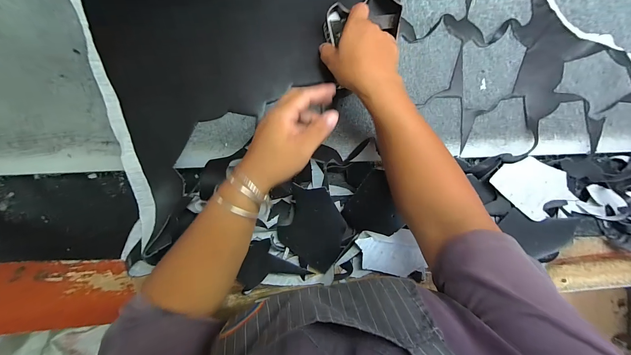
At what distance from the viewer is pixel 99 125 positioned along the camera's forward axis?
15.54 inches

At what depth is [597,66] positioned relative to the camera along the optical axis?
449mm

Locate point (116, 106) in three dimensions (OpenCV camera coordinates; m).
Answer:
(-0.291, -0.103, 0.396)

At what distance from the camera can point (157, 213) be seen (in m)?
0.403

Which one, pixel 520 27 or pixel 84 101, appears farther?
pixel 520 27

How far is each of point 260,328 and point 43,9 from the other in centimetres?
52.0

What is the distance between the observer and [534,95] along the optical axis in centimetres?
44.2

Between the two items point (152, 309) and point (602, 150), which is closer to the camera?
point (152, 309)

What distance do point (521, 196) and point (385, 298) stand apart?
0.339 meters

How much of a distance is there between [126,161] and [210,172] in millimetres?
146

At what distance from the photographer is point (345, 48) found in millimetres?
334

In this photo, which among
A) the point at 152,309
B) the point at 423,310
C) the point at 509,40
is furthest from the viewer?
the point at 509,40

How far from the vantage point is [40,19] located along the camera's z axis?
1.257ft

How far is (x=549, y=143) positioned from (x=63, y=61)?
0.755m

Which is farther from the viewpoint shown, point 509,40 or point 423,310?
point 509,40

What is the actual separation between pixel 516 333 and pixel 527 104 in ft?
1.253

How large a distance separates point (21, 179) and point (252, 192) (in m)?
0.420

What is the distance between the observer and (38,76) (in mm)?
383

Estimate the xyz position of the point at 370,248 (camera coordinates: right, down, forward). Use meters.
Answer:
(0.087, 0.111, 0.426)

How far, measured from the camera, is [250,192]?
0.923 ft

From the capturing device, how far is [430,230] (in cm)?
33.7

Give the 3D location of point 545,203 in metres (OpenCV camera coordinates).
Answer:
(0.389, 0.043, 0.457)

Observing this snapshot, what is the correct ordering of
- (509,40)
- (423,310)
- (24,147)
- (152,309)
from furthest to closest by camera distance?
(509,40) → (24,147) → (152,309) → (423,310)
